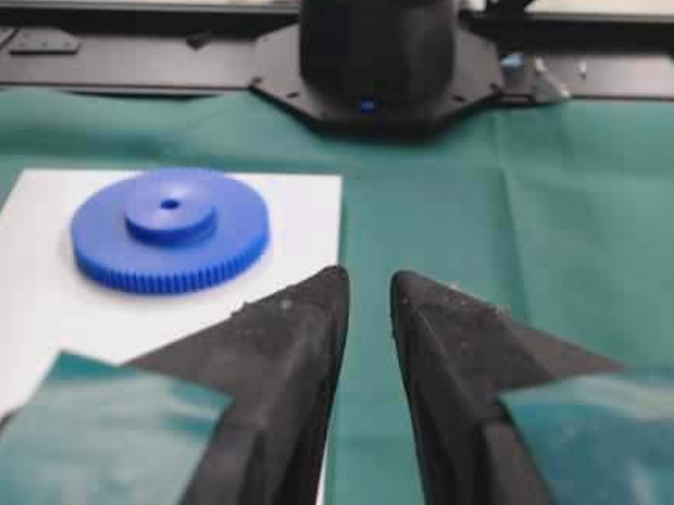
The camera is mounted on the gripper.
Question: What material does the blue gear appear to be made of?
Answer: Plastic

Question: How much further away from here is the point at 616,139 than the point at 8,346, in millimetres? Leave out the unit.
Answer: 187

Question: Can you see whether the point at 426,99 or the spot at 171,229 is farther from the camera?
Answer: point at 426,99

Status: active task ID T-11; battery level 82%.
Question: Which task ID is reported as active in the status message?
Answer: T-11

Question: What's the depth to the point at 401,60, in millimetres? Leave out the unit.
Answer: 704

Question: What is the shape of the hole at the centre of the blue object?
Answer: Round

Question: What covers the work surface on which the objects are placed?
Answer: The work surface is covered with a green, cloth-like sheet.

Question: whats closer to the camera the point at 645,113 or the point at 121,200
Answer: point at 121,200

